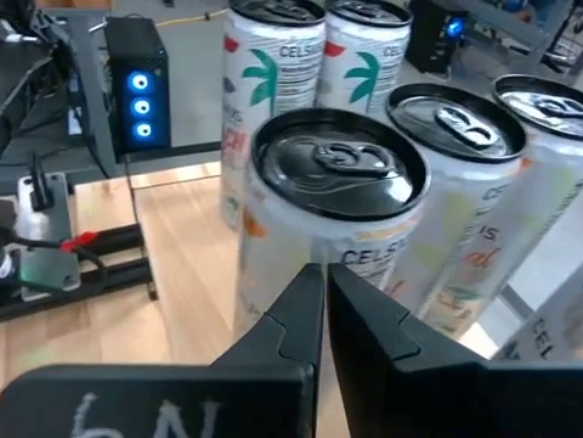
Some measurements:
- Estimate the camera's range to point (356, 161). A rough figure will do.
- 12 centimeters
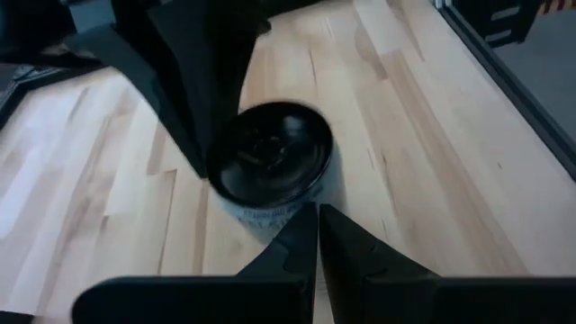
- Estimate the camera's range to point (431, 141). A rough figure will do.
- 28 centimeters
